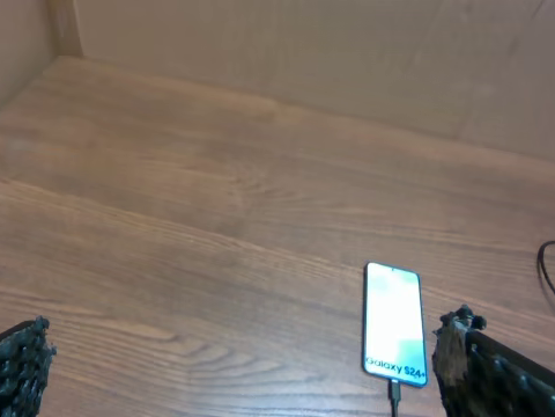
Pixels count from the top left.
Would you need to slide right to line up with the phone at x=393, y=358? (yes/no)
yes
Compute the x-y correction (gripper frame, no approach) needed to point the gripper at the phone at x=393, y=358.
20.2 cm right, then 29.3 cm down
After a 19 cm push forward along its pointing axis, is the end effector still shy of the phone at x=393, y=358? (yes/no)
yes
